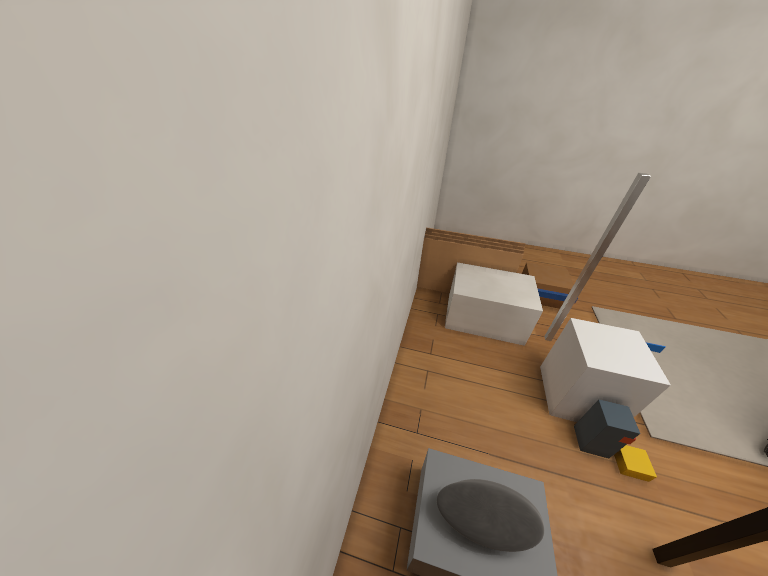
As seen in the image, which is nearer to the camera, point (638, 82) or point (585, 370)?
point (585, 370)

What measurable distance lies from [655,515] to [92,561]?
188.7cm

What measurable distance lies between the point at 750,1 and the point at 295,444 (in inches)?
135.03

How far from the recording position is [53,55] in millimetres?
110

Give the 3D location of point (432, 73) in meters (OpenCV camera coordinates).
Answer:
(0.167, -0.739, 0.996)

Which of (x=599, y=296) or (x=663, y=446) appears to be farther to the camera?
(x=599, y=296)

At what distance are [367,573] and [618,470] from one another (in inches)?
48.13

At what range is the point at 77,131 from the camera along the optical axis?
0.396ft

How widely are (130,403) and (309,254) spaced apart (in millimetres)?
222

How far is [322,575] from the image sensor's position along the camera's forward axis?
850mm

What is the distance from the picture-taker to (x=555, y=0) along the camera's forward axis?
200.5cm

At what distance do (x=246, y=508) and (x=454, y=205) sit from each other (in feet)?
10.026

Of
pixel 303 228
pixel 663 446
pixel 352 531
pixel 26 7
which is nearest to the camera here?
pixel 26 7

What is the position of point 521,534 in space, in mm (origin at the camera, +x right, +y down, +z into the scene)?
(435, 781, 915)

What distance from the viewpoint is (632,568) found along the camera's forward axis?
3.600 ft

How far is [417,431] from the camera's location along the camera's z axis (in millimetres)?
1465

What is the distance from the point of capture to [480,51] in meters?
2.262

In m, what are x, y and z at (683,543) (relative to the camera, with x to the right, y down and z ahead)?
(1.066, 0.909, 1.028)

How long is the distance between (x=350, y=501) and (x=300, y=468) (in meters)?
0.823

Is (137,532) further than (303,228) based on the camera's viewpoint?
No

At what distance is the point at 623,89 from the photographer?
2.180 metres

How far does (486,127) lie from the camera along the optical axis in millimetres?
2548

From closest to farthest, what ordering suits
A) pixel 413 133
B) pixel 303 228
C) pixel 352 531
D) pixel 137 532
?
pixel 137 532
pixel 303 228
pixel 413 133
pixel 352 531
